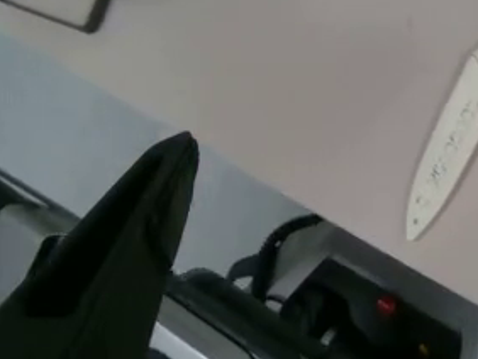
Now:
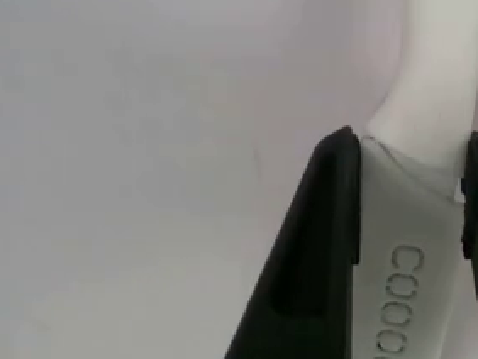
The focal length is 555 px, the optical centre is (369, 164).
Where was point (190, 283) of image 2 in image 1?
[365, 73]
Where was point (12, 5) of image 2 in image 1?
out of view
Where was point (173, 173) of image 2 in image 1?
[370, 20]
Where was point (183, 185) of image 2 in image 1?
[373, 25]
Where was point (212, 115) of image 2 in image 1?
out of view
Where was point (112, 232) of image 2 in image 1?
[337, 44]
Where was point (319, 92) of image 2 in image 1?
out of view
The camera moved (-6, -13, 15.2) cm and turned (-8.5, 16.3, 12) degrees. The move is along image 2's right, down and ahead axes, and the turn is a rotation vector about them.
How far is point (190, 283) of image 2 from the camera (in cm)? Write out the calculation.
In image 1: (365, 73)
Lens distortion: small
Without the rotation = (365, 73) rotated by (8.5, -16.3, -12) degrees = (170, -1)
Disparity in y = -1 - 283 = -284 px
Pixels from centre = -1 - 164 = -165 px
Depth = (focal length × move down - pixels from centre × move ahead) / disparity = (555 × (-13) - (-165) × 15.2) / (-284) = (-7215 - (-2508)) / (-284) = -4707 / (-284) = 16.6 cm
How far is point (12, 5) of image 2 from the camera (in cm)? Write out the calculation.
In image 1: out of view, so can't triangulate
Estimated depth ≈ 15.5 cm
